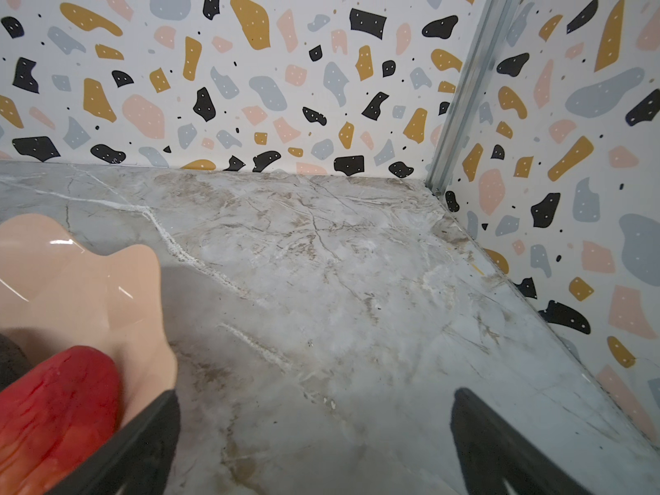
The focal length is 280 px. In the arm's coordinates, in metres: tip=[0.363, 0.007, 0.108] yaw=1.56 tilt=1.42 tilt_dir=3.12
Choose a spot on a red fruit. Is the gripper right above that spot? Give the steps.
Red fruit: at (43, 425)
Where the gripper would land: below the picture
Gap right in the picture ≈ -0.102 m
Gap up in the picture ≈ 0.002 m
Picture right, in the arm's axes = (cos(yaw), sin(yaw)) = (cos(1.56), sin(1.56)) = (0.011, 1.000)
Picture up, in the arm's axes = (-sin(yaw), cos(yaw)) = (-1.000, 0.011)
Move = gap right × picture right + gap up × picture up = -0.102 × (0.011, 1.000) + 0.002 × (-1.000, 0.011) = (-0.003, -0.102) m
New position = tip + move = (0.363, 0.007) + (-0.003, -0.102) = (0.360, -0.095) m
Length of the move = √((-0.003)² + (-0.102)²) = 0.102 m
Lined up (within 0.02 m)? 0.102 ≥ 0.02, so no
